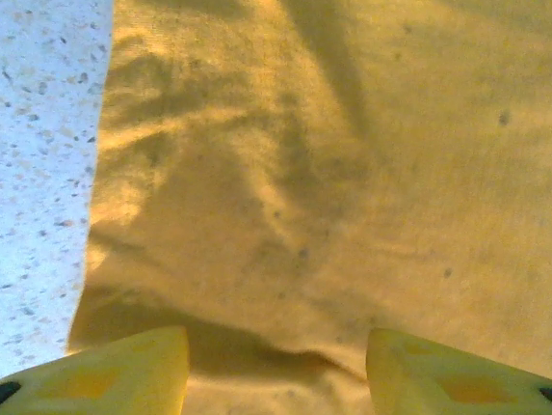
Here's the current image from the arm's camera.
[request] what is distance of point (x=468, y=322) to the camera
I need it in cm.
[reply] 13.9
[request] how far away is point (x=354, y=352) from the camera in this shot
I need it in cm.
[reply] 14.2
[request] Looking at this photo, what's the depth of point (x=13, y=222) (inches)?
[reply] 5.3
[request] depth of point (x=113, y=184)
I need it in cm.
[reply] 13.0
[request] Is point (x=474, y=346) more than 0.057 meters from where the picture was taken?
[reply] Yep
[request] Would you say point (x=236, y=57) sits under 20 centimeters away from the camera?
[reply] Yep
